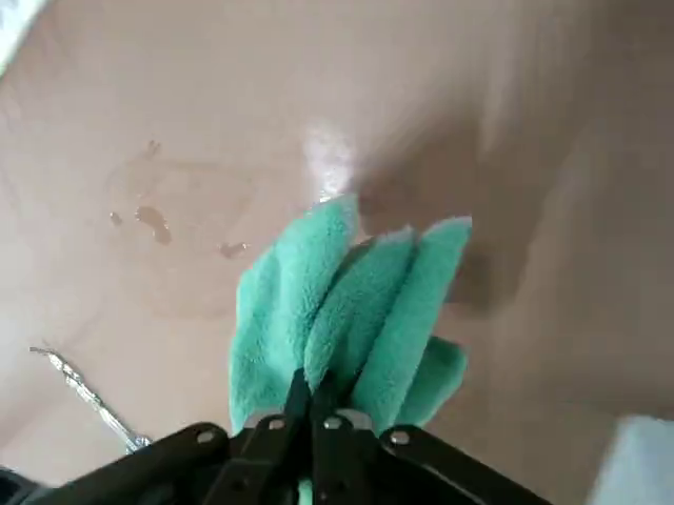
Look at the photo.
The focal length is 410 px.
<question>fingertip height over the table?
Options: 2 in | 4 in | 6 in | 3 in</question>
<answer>6 in</answer>
